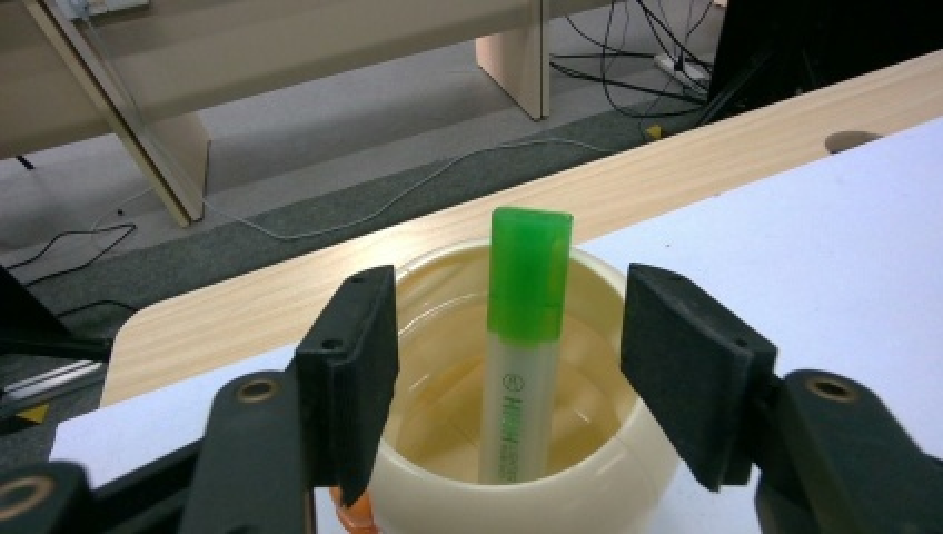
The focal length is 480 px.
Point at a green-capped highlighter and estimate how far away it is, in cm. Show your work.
Position in the image: (532, 232)
Edge pixels: (489, 344), (556, 348)
Size in the image = sqrt((556 - 489)**2 + (348 - 344)**2) = 67 px
Real size ~ 2.1 cm
Depth = focal length * real size / size in the image = 480 * 2.1 / 67 = 15.0 cm
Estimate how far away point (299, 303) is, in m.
0.32
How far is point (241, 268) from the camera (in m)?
1.36
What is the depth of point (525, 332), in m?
0.15
